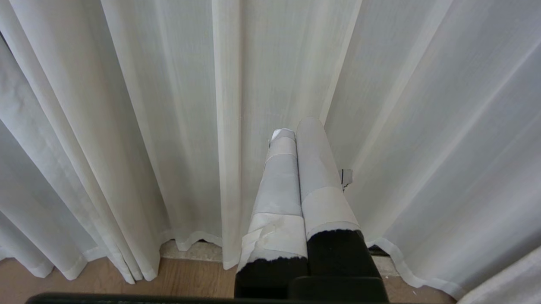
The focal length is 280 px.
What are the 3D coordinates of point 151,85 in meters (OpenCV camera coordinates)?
(-0.227, -0.127, 0.531)

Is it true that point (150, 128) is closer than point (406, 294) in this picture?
Yes

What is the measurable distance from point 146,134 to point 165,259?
24.76 inches

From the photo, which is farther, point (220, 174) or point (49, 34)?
point (220, 174)

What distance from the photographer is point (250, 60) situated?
1.579ft

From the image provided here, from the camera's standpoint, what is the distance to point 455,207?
77.3 centimetres

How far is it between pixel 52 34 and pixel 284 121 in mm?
405

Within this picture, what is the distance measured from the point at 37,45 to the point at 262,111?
37.2cm

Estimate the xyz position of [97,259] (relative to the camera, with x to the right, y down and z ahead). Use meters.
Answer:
(-0.639, 0.397, 1.027)

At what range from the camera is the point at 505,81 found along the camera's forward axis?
52.6 cm

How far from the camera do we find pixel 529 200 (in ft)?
2.107

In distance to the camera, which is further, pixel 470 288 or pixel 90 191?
pixel 470 288

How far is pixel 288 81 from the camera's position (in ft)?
1.642

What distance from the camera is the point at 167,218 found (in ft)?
2.990

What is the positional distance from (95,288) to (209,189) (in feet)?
1.962

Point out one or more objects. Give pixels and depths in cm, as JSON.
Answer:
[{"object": "wooden floor", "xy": [190, 280], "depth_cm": 100.9}]

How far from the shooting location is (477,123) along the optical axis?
0.608 m

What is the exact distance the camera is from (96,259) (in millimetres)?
1025
